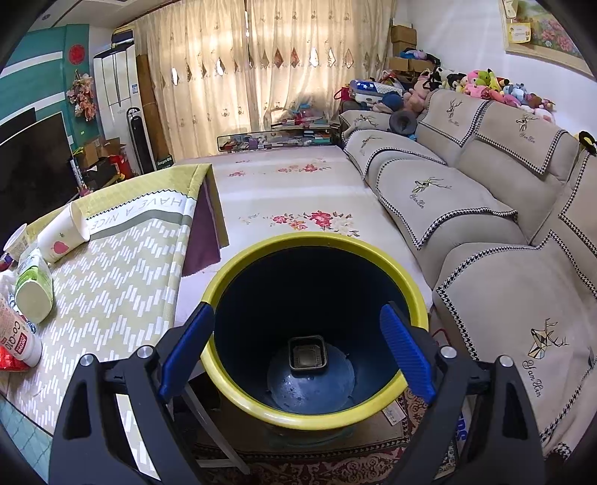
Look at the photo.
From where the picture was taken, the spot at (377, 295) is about 27.2 centimetres away.
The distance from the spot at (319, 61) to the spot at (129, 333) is 280.0 centimetres.
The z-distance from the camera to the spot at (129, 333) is 14.0 centimetres.
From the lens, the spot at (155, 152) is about 215.2 centimetres away.
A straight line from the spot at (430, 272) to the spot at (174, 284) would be 82.9 centimetres long.
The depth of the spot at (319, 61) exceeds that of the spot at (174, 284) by 175.9 centimetres.
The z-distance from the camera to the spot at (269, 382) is 36.2 centimetres.
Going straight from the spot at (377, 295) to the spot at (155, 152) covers 281.0 centimetres.
